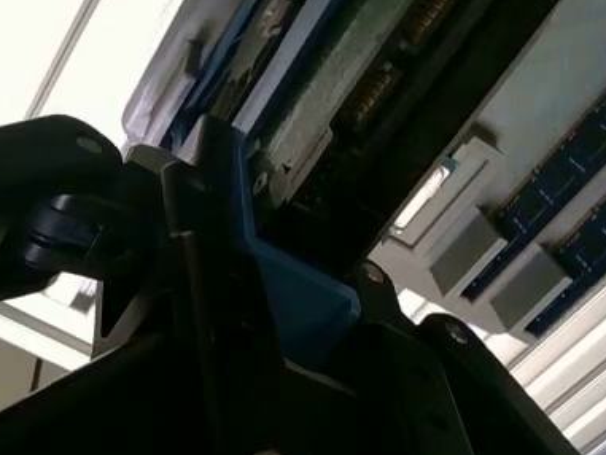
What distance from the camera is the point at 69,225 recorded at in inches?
4.01

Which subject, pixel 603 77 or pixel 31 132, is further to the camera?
pixel 603 77

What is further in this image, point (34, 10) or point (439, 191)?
point (439, 191)

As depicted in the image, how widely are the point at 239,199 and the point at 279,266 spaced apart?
0.015 m

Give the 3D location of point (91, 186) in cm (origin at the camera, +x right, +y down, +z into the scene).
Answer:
(-3.6, -0.7, 10.4)

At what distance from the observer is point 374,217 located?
124 mm

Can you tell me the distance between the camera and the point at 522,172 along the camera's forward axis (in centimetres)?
26.4

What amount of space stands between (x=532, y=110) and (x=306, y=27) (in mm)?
146

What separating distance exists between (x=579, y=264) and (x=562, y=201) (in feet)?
0.117

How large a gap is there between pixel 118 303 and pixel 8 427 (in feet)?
0.161

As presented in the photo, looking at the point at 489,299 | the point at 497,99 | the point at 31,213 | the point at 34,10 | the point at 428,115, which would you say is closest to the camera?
the point at 31,213

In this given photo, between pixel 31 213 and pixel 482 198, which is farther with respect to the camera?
pixel 482 198

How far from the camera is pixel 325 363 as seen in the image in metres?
0.114

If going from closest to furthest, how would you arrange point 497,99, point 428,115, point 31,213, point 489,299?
point 31,213
point 428,115
point 497,99
point 489,299

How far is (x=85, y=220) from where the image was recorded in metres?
0.103

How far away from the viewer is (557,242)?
284mm

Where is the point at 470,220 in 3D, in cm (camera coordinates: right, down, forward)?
(6.8, -0.3, 27.0)

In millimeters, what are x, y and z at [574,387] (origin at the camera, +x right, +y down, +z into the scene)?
(137, 81, 342)

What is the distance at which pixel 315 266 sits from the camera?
0.123 m

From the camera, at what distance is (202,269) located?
93mm

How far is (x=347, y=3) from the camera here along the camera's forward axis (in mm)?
128

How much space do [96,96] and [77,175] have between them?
15.1cm

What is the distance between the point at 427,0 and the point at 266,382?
0.074 metres
